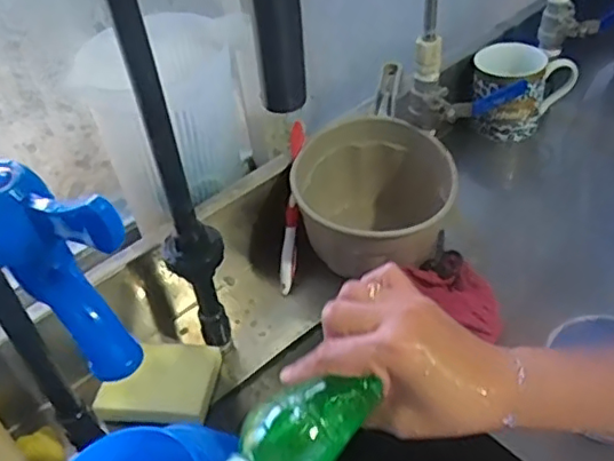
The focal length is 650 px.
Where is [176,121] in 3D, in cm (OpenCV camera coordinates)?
(-12.0, -10.0, 61.3)

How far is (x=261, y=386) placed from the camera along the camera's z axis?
2.085 ft

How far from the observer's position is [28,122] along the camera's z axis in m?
0.640

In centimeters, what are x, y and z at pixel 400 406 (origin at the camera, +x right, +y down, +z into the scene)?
(5.4, 10.2, 37.0)

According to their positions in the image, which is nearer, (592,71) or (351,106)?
(351,106)

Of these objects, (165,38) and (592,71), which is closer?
(165,38)

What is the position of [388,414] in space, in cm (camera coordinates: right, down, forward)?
(4.8, 10.8, 37.6)

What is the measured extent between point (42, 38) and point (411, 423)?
1.606 feet

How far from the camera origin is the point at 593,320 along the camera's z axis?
59.2 centimetres

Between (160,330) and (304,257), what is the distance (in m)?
0.169

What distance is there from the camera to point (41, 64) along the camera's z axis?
2.059 feet

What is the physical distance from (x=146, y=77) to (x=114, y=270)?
233mm

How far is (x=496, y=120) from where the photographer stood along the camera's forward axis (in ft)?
2.752

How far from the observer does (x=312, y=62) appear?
32.46 inches

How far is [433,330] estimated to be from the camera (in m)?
0.375

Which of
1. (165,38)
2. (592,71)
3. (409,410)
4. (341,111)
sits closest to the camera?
(409,410)

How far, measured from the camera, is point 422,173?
0.734 m

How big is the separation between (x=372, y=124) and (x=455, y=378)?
412 mm

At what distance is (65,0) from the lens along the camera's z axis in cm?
62.1

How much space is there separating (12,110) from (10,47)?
5.7 centimetres

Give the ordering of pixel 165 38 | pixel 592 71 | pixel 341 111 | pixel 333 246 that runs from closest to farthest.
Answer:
pixel 165 38 → pixel 333 246 → pixel 341 111 → pixel 592 71

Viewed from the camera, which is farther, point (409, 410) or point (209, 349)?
point (209, 349)

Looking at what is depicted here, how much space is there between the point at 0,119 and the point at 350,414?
1.489 feet
